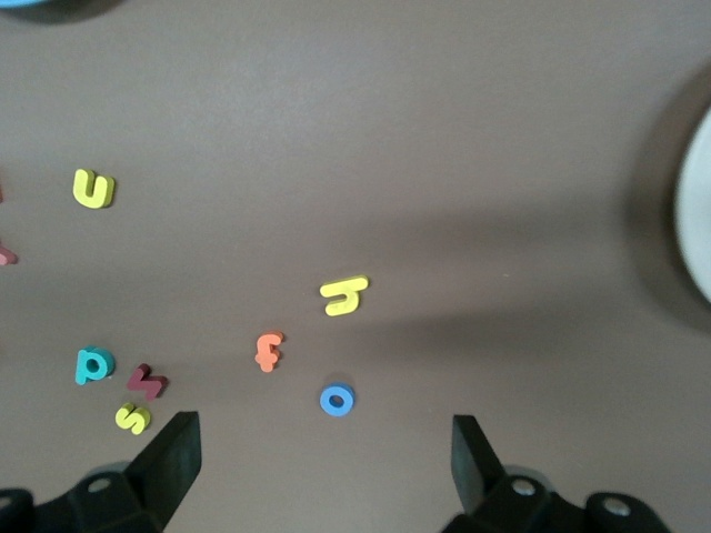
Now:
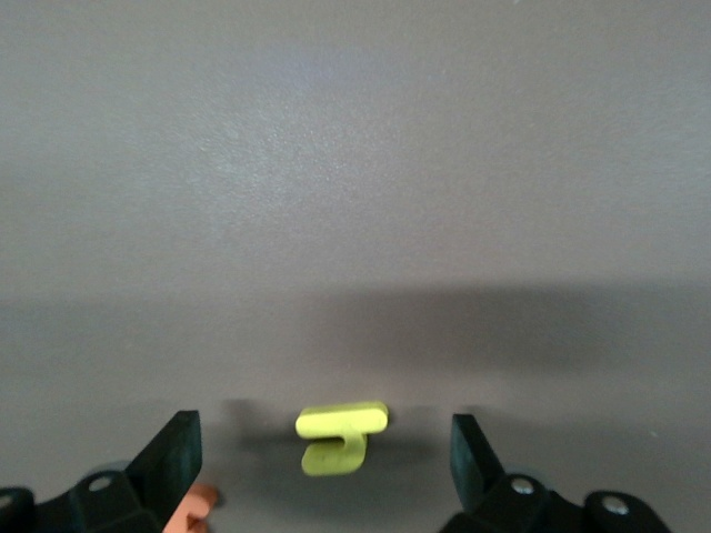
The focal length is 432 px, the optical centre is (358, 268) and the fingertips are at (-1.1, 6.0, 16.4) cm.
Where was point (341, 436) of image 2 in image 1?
[345, 294]
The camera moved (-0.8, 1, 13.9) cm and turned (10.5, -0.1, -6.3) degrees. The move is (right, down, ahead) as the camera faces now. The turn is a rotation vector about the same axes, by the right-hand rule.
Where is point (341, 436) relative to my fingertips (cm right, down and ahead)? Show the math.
Match in image 1: (345, 294)
Lens distortion: small
Corrected for the turn = (345, 294) rotated by (-10.5, 0.1, 6.3) degrees = (338, 373)
Parallax in y = 373 - 436 = -63 px
Pixels from centre = 373 - 268 = 105 px
Depth = (focal length × move down - pixels from centre × move ahead) / parallax = (432 × 1 - 105 × 13.9) / (-63) = (432 - 1459.5) / (-63) = -1027.5 / (-63) = 16.3 cm
Right of the camera = (x - centre x) × depth / focal length = (341 - 358) × 16.3 / 432 = -0.6 cm
Down from the camera = (y - centre y) × depth / focal length = (436 - 268) × 16.3 / 432 = 6.3 cm
From the fingertips = (right, down, depth) - fingertips = (-0.6, 6.3, 16.3) - (-1.1, 6.0, 16.4) = (0.5, 0.3, -0.1) cm
Between the fingers? yes
